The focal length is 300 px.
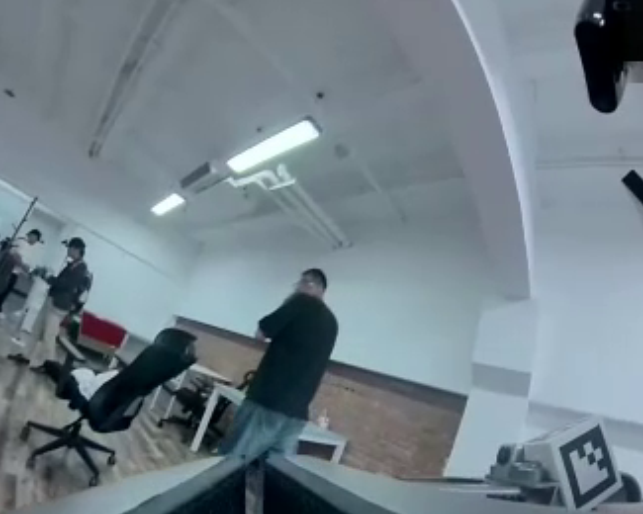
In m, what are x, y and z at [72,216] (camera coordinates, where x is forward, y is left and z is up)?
(4.358, 4.501, 0.938)

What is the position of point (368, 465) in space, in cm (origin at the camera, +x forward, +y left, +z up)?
(218.2, -47.5, -173.3)

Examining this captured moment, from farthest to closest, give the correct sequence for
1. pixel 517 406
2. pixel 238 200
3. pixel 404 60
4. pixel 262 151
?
pixel 238 200 > pixel 262 151 > pixel 404 60 > pixel 517 406

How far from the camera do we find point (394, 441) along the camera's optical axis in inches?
86.76

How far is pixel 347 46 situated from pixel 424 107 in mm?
752

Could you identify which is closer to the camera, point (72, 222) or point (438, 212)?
point (438, 212)

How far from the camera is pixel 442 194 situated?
2.97 metres

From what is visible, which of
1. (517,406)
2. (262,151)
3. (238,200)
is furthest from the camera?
(238,200)

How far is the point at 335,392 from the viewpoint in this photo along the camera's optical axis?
276.5 cm

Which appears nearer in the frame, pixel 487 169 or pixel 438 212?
pixel 487 169

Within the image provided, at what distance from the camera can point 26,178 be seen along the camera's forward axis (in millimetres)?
3738

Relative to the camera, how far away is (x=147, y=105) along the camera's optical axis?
332.1 centimetres

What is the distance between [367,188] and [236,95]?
1.67m

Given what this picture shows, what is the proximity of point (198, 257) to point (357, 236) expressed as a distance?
3.78m

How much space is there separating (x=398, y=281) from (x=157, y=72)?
3.42 meters

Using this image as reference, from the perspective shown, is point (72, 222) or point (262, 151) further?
point (72, 222)

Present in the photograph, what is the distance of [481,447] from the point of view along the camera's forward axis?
5.664 feet

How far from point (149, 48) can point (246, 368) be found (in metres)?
3.88

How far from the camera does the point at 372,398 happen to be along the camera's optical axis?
252.4cm

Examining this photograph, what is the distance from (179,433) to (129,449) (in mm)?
1018

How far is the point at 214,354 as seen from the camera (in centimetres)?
419.6

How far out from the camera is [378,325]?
111.07 inches

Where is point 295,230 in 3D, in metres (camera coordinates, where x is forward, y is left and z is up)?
(4.349, 0.363, 0.390)
